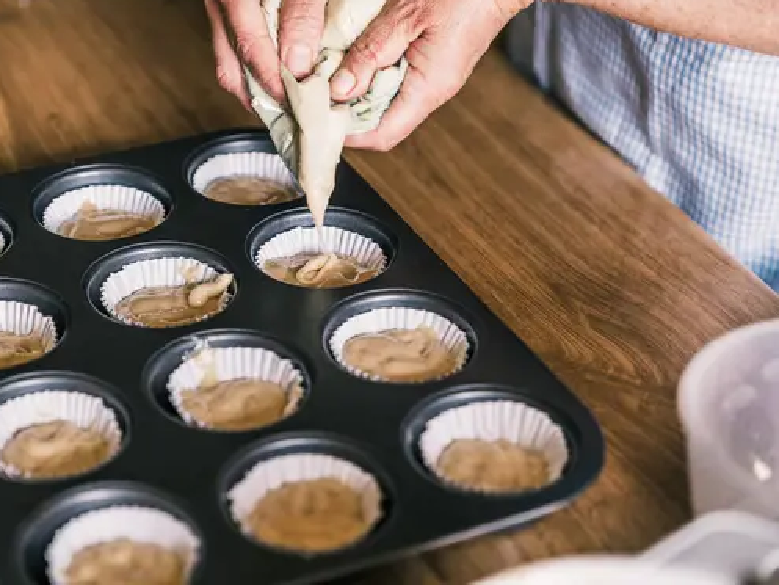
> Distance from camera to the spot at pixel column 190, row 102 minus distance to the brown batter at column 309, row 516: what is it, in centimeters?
The difference in camera distance, the spot at pixel column 190, row 102 minus the brown batter at column 309, row 516, is 35.9 cm.
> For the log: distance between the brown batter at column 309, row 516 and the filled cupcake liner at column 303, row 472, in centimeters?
The segment joining the brown batter at column 309, row 516 and the filled cupcake liner at column 303, row 472 has a length of 2.6 cm.
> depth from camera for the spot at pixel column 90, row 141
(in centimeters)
The camera sees the spot at pixel column 90, row 141 at a depth of 118.4 cm.
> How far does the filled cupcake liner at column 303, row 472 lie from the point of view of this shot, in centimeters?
From the viewpoint of this photo, the filled cupcake liner at column 303, row 472 is 88.4 cm away.
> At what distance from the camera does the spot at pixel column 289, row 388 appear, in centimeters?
The spot at pixel column 289, row 388 appears at a camera distance of 93.7 cm.
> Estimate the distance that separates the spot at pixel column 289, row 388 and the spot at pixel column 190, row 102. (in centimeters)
The straight-line distance between the spot at pixel column 289, row 388 and the spot at pixel column 190, row 102 is 33.7 cm.
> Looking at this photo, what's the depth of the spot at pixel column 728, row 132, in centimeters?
Judging by eye, the spot at pixel column 728, row 132 is 113.5 cm from the camera.
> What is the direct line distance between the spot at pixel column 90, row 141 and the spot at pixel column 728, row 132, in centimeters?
As the crow flies, the spot at pixel column 90, row 141 to the spot at pixel column 728, row 132 is 38.3 cm.
